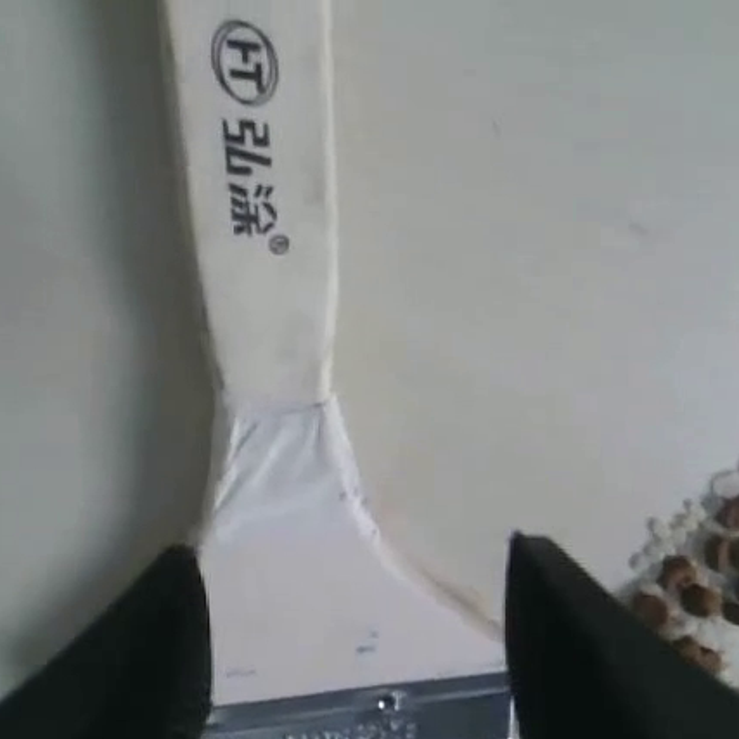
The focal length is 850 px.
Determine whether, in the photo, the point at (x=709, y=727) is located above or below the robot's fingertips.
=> below
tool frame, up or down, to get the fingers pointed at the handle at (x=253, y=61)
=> up
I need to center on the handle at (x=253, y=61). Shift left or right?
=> left
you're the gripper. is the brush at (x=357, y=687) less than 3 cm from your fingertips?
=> no
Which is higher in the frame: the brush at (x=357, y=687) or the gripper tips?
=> the gripper tips
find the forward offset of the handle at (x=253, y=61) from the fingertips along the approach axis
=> ~3.9 cm
